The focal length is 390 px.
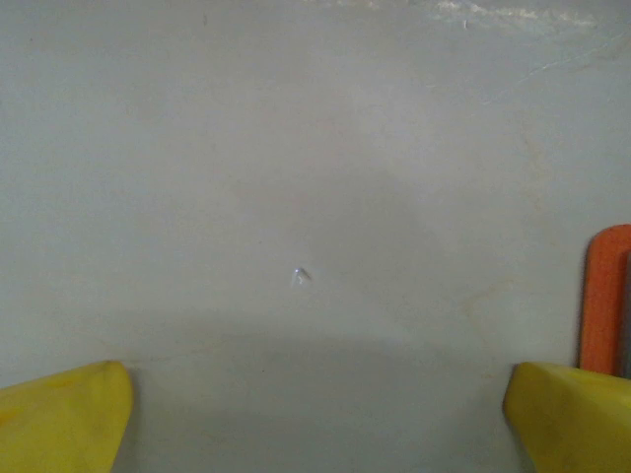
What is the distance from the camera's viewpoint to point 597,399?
0.227 feet

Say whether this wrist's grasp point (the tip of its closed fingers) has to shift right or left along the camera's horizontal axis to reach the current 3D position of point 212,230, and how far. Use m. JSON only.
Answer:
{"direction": "left", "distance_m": 0.027}

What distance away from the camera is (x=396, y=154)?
0.090 meters

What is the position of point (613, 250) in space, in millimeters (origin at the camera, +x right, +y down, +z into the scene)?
(67, 3, 86)

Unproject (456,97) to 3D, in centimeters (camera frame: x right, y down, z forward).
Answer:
(3.2, -3.2, 8.8)

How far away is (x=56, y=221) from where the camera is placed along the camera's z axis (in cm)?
9.8

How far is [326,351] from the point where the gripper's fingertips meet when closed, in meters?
0.007

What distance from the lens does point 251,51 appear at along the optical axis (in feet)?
0.300

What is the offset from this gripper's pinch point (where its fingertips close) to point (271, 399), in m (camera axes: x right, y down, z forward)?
(-0.013, 0.006, 0.002)

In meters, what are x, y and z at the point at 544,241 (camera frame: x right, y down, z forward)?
(0.052, 0.001, 0.088)

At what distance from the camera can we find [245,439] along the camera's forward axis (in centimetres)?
9.7

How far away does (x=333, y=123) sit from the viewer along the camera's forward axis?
0.298 feet

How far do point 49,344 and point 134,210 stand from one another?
4.3 cm

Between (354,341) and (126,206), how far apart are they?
0.065 metres

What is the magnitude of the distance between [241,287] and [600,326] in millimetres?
84

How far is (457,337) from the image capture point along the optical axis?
91 mm

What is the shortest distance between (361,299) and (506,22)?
0.071 metres

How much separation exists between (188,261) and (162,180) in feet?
0.069

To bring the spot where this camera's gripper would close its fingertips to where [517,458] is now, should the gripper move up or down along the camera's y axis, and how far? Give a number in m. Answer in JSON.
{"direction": "down", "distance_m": 0.018}

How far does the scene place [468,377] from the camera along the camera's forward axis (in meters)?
0.091

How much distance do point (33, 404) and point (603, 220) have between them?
12.3 cm

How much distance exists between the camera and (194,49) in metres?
0.093
